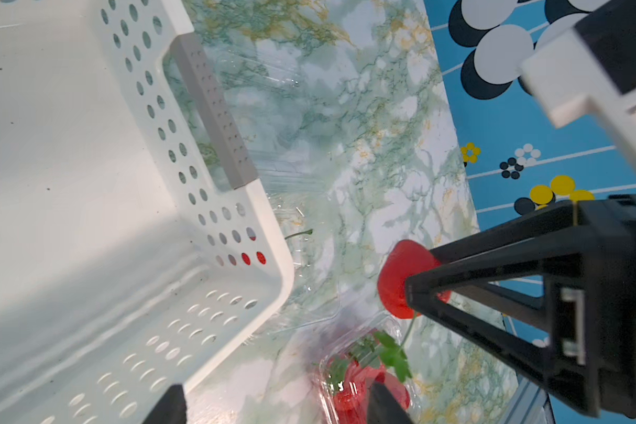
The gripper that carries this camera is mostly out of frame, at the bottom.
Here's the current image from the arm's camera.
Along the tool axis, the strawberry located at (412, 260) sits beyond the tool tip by 102 millimetres.
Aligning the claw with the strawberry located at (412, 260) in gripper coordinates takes 81 millimetres to the right and 28 millimetres down.
